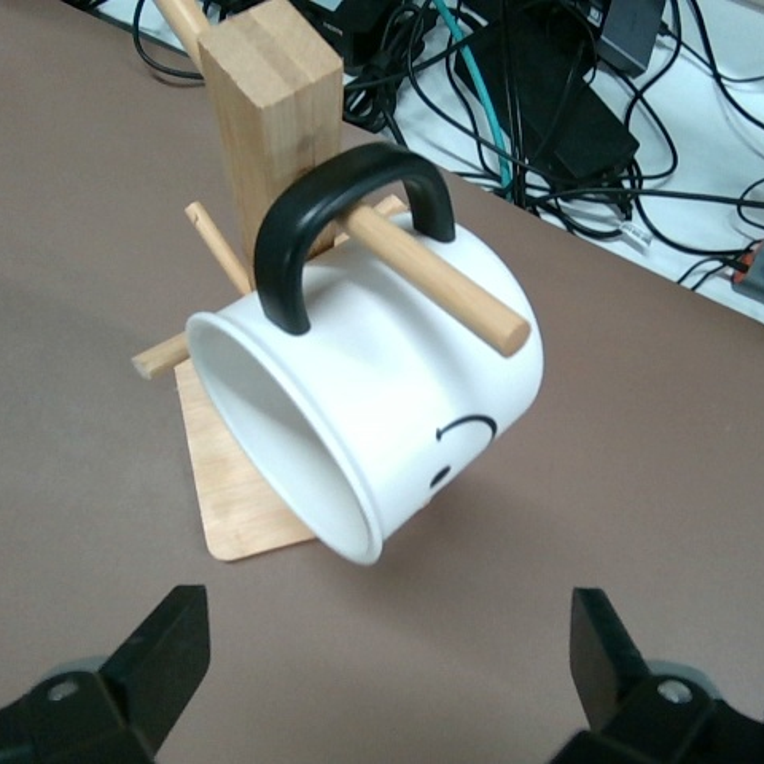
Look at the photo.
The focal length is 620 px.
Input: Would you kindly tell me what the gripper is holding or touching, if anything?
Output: The gripper is open and isn't holding or touching anything.
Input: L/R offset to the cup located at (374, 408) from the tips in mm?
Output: left by 4 mm
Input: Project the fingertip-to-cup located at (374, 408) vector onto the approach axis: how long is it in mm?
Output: about 8 mm
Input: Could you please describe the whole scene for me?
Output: A white mug with a black handle hangs from a peg on a wooden stand, which rests on a brownish surface. Black cables, a teal cable and some dark electronic boxes lie on a white surface in the background. Two black gripper fingers show at the bottom corners.
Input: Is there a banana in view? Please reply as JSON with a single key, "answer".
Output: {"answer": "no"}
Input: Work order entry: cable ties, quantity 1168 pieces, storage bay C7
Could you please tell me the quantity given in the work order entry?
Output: 1168 pieces
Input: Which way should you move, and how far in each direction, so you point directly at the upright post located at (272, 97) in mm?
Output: left by 25 mm, then up by 130 mm
